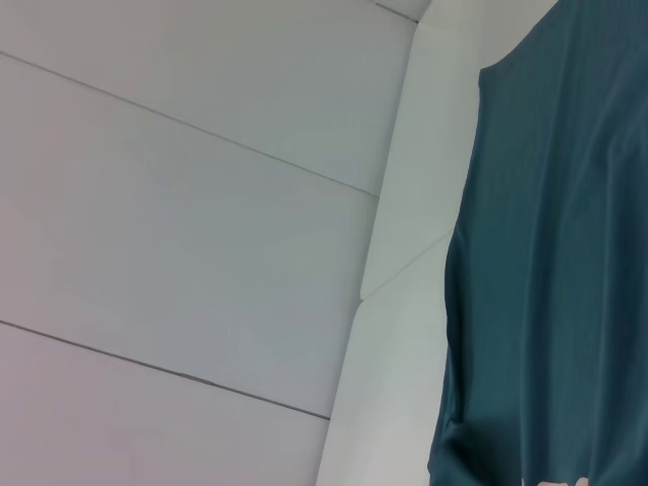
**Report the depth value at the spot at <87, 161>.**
It's 96.1 centimeters away.

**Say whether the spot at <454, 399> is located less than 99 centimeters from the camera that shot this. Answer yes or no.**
Yes

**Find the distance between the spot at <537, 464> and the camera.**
Depth: 39.6 centimeters.

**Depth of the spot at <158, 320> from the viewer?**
It's about 90.2 centimeters away.

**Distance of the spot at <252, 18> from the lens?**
112.7 centimeters, roughly.

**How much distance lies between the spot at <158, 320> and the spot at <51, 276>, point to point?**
Roughly 16.3 centimeters.

